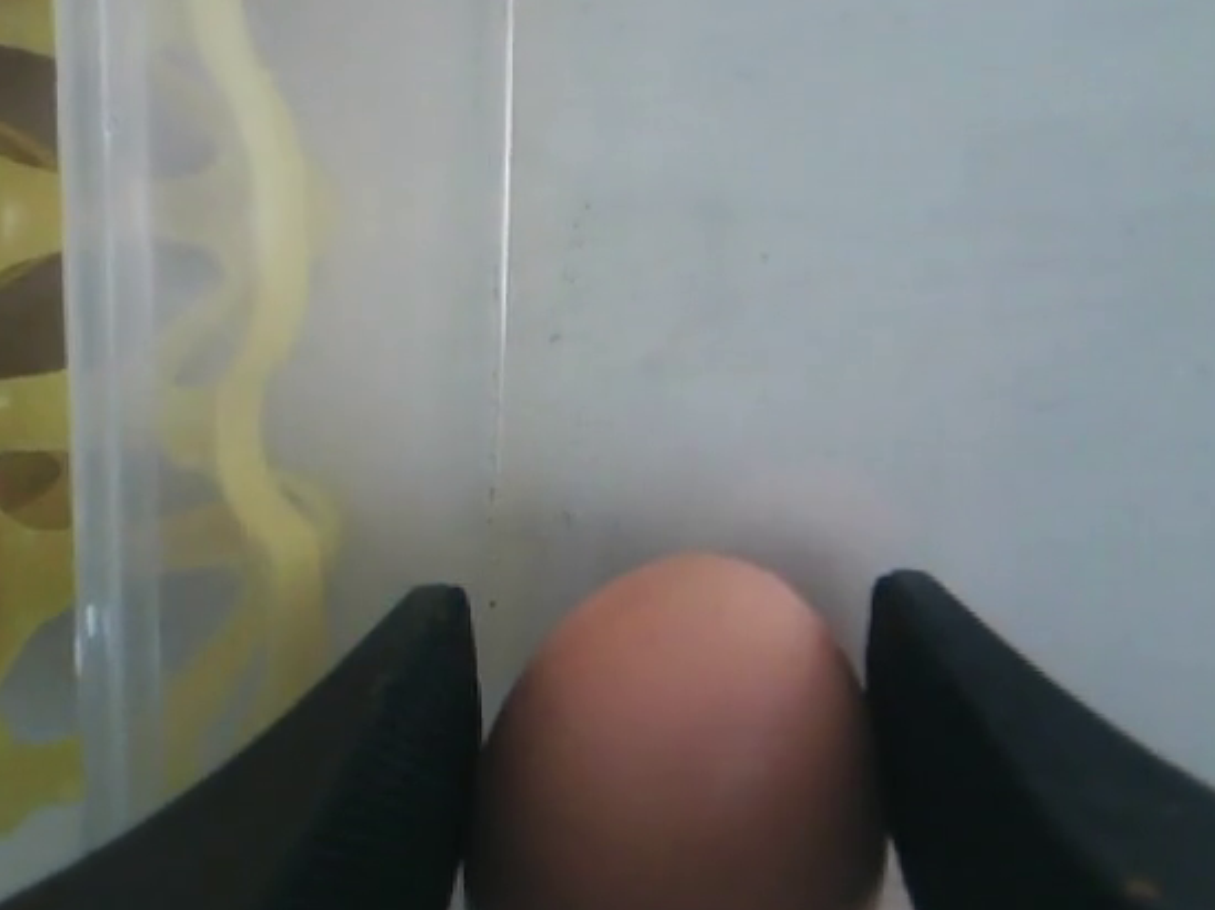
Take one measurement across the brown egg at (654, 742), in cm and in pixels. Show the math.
Real span ≈ 3.7 cm
Opposite edges: (489, 742), (869, 742)
Span in the image = 869 - 489 = 380 px
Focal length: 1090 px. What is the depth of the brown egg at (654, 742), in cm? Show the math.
Depth = focal length * real span / span in the image = 1090 * 3.7 / 380 = 10.6 cm
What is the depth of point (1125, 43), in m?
0.108
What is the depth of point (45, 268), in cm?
13.8
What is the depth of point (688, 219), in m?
0.126
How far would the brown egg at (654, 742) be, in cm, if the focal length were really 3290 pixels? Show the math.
Depth = focal length * real span / span in the image = 3290 * 3.7 / 380 = 32.0 cm
